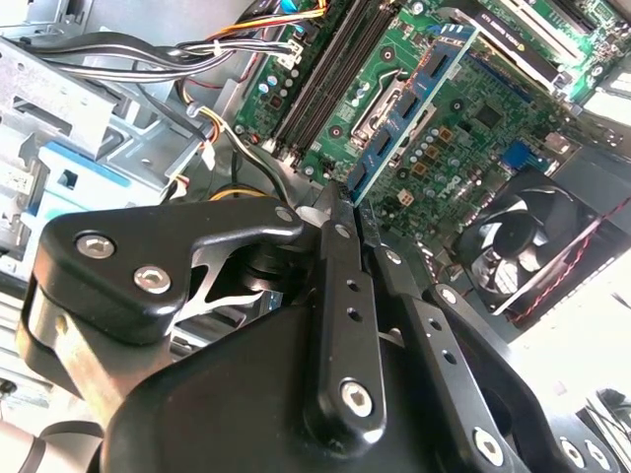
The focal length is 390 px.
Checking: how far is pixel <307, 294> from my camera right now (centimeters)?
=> About 10.4 cm
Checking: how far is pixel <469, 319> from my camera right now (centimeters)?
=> About 11.1 cm
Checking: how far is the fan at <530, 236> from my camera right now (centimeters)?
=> About 27.2 cm
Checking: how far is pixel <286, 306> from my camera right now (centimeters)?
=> About 9.1 cm
